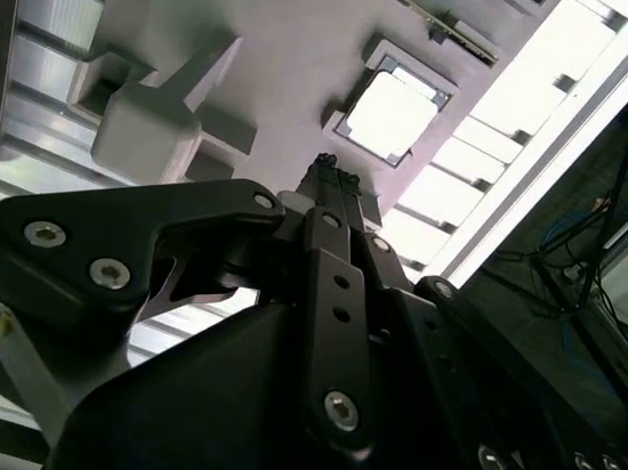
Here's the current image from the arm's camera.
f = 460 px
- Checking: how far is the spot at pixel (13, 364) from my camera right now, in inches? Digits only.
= 3
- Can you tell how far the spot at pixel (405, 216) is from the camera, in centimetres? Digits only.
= 33
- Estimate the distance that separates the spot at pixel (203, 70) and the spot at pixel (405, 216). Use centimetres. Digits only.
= 19
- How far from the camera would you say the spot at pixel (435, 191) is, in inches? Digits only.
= 13
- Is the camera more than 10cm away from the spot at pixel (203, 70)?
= Yes
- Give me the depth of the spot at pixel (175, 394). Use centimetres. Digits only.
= 6
